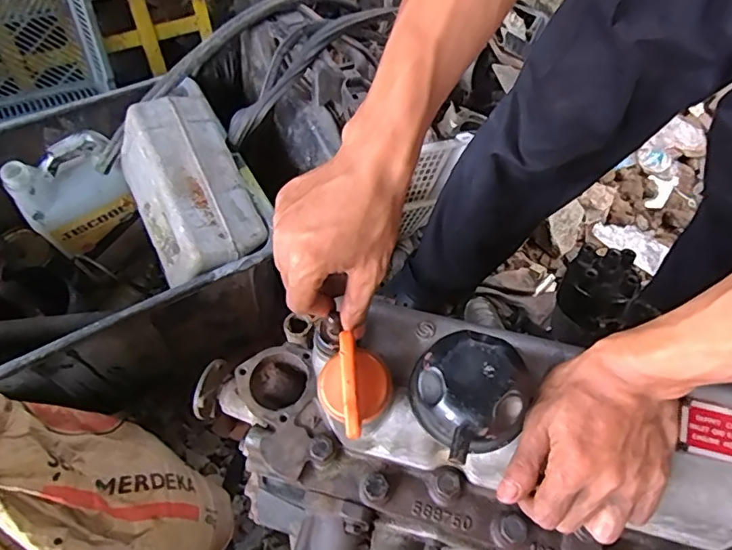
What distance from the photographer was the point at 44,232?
850mm

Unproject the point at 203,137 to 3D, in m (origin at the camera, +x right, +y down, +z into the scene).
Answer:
(-0.241, -0.204, 0.779)

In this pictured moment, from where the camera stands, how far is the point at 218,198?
0.752 m

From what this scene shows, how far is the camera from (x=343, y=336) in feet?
1.205

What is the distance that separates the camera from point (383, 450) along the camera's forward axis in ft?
1.427

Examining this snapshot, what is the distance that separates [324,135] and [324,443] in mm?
491

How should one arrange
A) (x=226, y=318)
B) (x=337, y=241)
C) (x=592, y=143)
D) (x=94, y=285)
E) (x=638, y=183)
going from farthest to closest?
(x=638, y=183)
(x=94, y=285)
(x=226, y=318)
(x=592, y=143)
(x=337, y=241)

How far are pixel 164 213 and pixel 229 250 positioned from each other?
0.382 ft

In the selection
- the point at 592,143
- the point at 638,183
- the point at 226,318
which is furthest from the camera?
the point at 638,183

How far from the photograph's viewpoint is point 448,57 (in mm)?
332

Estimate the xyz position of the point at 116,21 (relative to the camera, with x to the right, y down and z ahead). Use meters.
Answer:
(-0.421, -0.428, 0.883)

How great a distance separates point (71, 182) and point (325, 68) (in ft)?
1.449

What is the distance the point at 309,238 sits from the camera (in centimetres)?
32.8

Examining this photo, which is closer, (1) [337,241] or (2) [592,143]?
(1) [337,241]

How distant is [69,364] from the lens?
719 mm

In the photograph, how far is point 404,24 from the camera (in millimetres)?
336

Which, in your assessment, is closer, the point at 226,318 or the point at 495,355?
the point at 495,355

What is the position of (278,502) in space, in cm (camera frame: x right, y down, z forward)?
(-8.8, 22.7, 52.3)

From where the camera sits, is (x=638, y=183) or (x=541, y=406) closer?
(x=541, y=406)

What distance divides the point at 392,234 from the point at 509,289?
84.8cm

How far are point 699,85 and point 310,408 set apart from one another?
511 mm

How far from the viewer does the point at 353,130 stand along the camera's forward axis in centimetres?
34.7

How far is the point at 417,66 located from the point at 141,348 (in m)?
0.648
